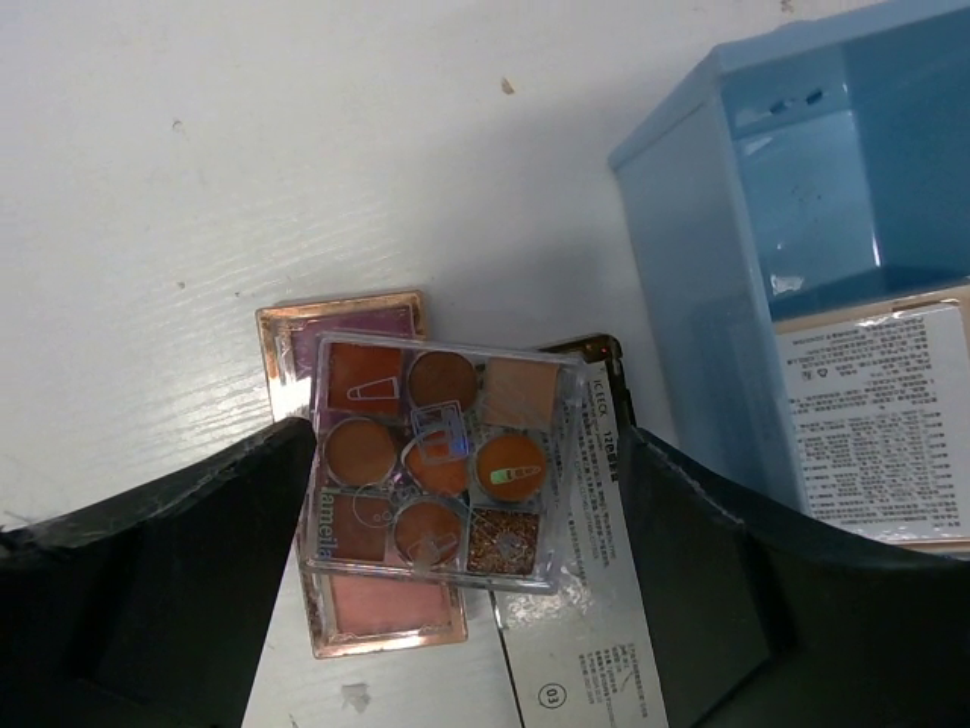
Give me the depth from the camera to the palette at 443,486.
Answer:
15.9 cm
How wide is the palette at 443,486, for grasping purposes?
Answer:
6.9 cm
